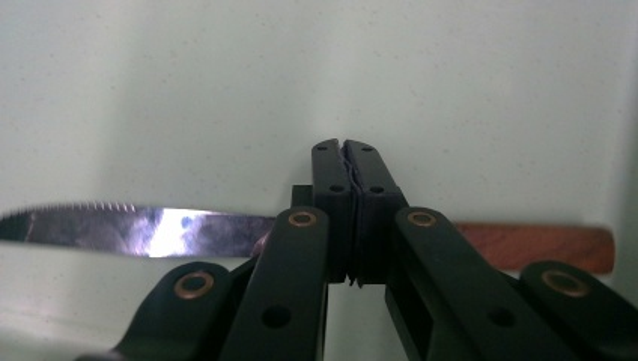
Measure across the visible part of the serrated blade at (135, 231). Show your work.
True size: about 1.6 cm
Opposite edges: (134, 256), (137, 206)
Apparent size = sqrt((137 - 134)^2 + (256 - 206)^2) = 50 px
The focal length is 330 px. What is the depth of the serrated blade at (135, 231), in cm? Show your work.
Depth = focal length * true size / apparent size = 330 * 1.6 / 50 = 10.6 cm
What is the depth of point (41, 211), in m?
0.107
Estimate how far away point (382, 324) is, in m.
0.109
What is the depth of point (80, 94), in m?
0.110
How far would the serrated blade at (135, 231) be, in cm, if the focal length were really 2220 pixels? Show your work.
Depth = focal length * true size / apparent size = 2220 * 1.6 / 50 = 71.0 cm
